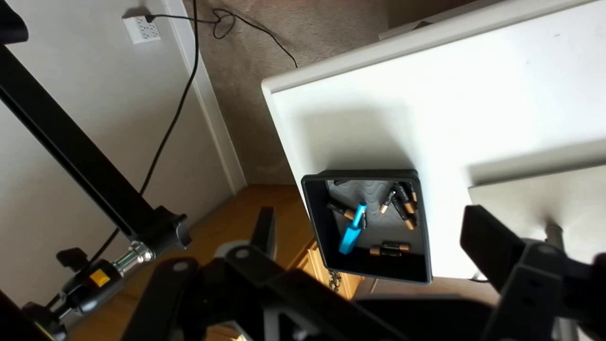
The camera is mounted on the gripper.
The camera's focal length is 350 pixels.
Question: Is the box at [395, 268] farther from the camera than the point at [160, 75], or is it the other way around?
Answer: The point at [160, 75] is farther.

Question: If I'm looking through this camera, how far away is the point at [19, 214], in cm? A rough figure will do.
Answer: Approximately 102cm.

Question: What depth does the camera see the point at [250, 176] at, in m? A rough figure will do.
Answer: The depth is 1.73m.

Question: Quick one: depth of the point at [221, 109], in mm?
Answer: It's roughly 1618mm from the lens.

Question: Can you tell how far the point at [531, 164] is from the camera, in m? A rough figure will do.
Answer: I'd estimate 0.41m.

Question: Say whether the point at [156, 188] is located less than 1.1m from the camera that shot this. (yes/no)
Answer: No

